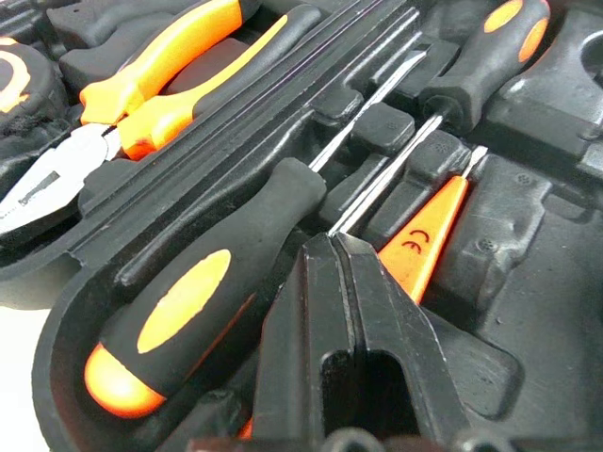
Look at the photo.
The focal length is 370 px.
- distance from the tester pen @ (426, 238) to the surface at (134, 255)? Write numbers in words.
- Eight centimetres.
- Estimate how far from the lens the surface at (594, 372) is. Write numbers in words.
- Ten centimetres.
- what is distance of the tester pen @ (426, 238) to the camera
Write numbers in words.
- Ten centimetres.
